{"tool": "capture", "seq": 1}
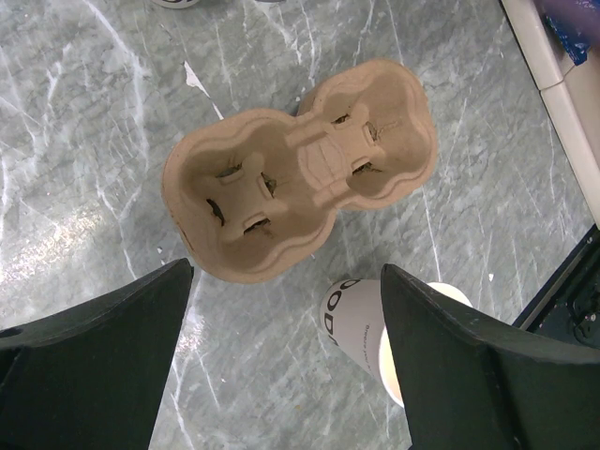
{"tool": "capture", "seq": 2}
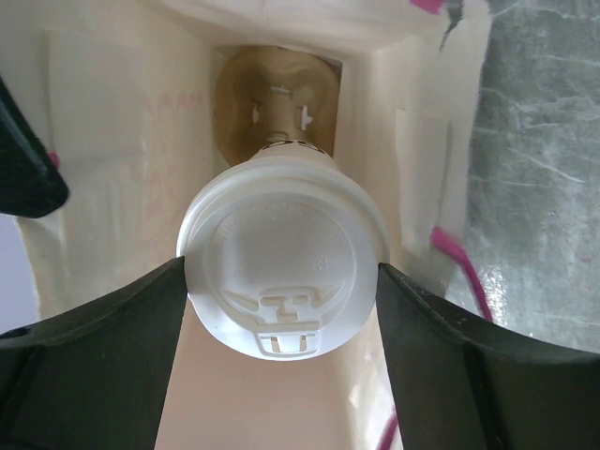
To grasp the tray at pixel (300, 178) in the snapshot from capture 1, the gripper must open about nine centimetres.
